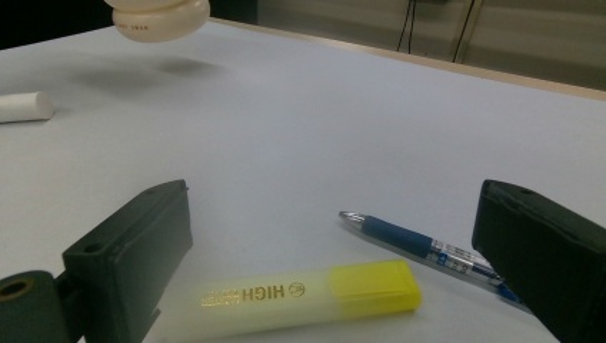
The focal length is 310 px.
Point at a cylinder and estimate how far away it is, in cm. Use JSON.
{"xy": [25, 106], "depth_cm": 27.1}
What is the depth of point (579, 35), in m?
1.159
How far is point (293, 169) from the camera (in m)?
0.234
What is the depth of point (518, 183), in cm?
22.4
